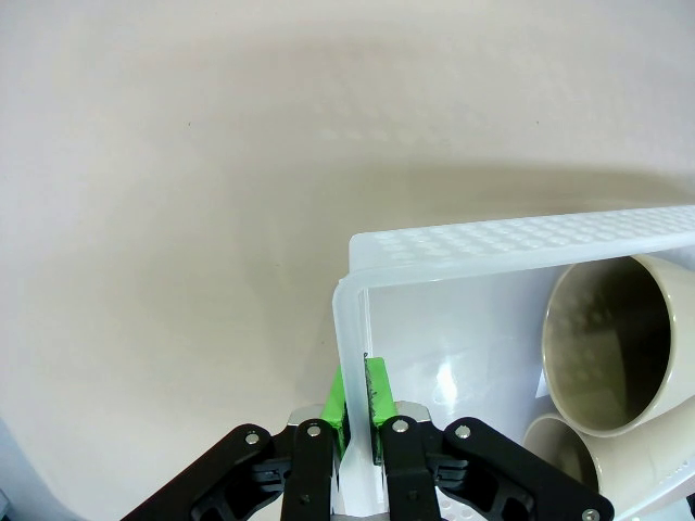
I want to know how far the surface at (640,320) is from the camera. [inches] Approx. 7.3 inches
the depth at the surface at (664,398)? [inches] Approx. 4.5 inches
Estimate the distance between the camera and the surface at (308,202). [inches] Approx. 8.0 inches
